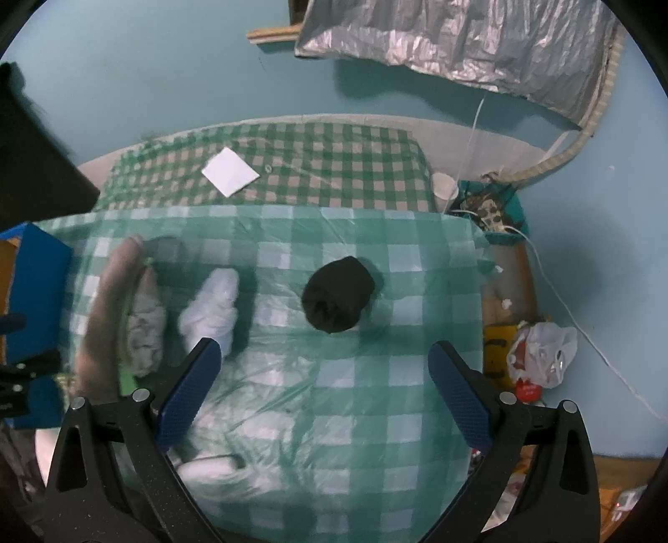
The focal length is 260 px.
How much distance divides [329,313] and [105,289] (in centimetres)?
23.1

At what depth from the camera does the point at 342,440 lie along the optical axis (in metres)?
0.204

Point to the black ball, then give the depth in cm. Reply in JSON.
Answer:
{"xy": [338, 294], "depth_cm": 21.9}

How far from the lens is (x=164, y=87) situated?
1.699 ft

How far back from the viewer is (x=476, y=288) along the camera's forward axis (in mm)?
241

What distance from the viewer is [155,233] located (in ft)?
0.910

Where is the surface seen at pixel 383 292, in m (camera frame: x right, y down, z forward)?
(0.060, 0.022, 0.250)

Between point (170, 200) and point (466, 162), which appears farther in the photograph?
point (466, 162)

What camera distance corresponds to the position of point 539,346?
0.577 metres

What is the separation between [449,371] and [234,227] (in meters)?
0.257

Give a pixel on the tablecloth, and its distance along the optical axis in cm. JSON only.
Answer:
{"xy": [375, 396], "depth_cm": 21.8}

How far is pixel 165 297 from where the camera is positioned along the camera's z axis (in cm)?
25.1

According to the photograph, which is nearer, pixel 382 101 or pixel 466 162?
pixel 382 101

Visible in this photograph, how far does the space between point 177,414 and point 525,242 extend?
1343 mm

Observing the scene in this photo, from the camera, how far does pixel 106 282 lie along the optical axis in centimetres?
19.7

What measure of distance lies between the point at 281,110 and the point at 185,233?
0.611 metres

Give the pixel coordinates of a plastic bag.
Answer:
[542, 355]

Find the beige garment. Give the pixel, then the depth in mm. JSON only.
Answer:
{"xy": [109, 317], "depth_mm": 186}

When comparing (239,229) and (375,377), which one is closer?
(375,377)

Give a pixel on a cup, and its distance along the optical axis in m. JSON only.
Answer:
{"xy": [444, 186], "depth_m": 0.807}

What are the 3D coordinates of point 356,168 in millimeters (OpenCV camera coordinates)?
(95, -296, 704)

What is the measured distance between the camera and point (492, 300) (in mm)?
943
